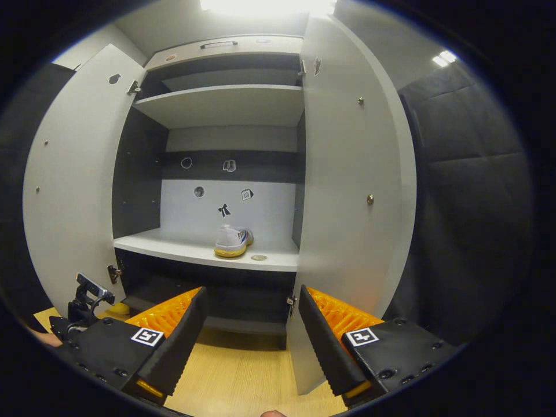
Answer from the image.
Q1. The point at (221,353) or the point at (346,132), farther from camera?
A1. The point at (221,353).

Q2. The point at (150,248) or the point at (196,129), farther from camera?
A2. The point at (196,129).

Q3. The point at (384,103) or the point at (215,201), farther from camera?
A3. The point at (215,201).

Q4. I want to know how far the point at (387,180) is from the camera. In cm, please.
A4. 11.3 cm.

